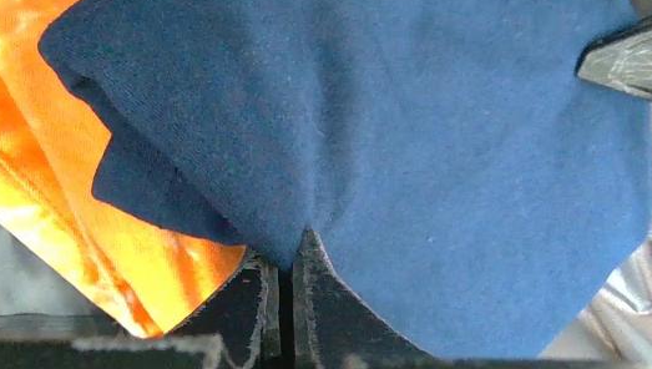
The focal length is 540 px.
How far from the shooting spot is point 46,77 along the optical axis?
0.17 meters

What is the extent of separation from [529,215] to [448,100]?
0.207 feet

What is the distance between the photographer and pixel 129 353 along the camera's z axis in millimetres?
33

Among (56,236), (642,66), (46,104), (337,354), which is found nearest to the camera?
(337,354)

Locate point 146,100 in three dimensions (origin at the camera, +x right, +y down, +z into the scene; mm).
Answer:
(-47, -22, 137)

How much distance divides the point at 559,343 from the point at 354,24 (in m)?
0.28

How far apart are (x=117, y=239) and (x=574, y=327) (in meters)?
0.32

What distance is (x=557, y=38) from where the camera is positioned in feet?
0.74

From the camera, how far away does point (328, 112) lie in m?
0.17

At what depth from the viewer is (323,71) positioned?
166 millimetres

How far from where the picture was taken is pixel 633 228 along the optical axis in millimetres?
261

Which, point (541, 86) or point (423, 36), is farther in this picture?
point (541, 86)

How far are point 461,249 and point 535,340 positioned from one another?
0.06m

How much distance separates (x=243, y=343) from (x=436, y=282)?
0.469 ft

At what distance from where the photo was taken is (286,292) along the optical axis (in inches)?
3.92

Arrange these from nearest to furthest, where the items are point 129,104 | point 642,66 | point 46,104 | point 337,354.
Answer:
point 337,354
point 129,104
point 46,104
point 642,66

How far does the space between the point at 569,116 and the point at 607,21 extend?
4.1cm

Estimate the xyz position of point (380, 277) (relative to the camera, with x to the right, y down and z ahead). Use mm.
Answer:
(19, 32, 188)

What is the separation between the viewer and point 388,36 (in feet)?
0.61

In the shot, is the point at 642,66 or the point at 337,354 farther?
the point at 642,66

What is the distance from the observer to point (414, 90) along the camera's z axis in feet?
0.64

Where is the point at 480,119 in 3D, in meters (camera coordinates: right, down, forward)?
(0.060, -0.026, 0.213)

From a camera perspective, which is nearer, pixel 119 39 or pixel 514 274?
pixel 119 39
